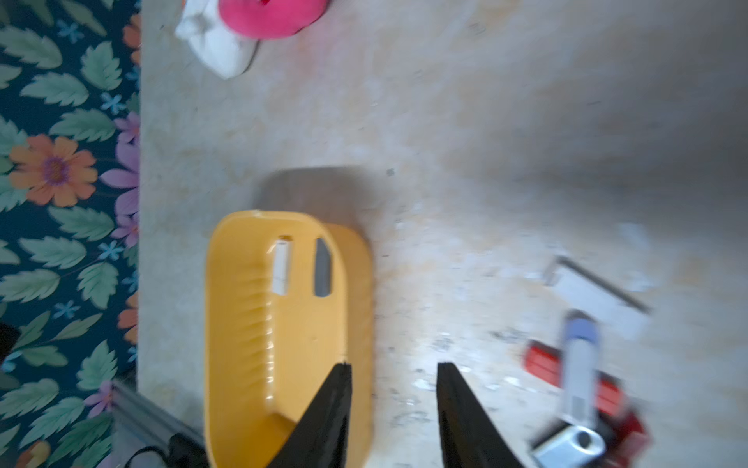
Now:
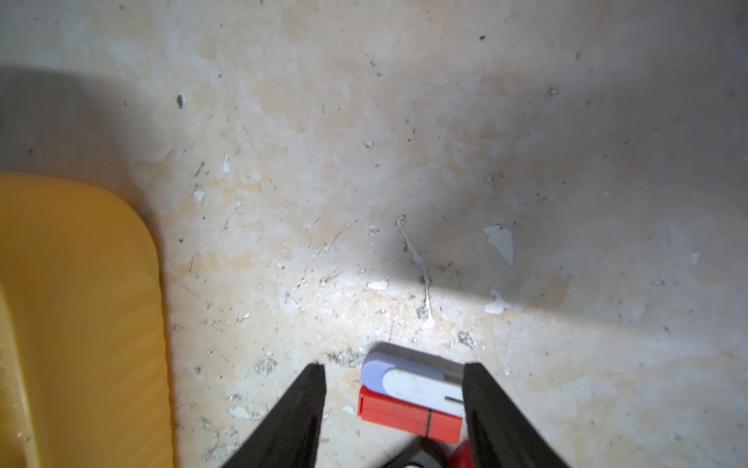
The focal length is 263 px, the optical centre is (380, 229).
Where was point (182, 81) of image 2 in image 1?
[392, 160]
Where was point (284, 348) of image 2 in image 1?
[457, 329]
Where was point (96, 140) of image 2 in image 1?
[338, 201]
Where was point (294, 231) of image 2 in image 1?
[465, 242]
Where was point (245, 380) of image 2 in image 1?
[426, 356]
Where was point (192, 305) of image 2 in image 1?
[390, 300]
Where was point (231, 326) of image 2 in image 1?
[417, 313]
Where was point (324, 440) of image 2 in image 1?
[492, 409]
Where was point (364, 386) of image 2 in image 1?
[528, 358]
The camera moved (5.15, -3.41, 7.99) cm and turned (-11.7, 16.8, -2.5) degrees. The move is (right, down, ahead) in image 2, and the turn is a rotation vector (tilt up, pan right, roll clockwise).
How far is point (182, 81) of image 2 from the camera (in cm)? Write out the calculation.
In image 1: (392, 160)
Lens distortion: small, but non-square pixels can throw off triangulation
Depth by eye ≈ 13.7 cm
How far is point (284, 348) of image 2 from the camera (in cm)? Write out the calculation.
In image 1: (457, 329)
Lens distortion: small, but non-square pixels can throw off triangulation
Depth by eye ≈ 15.4 cm
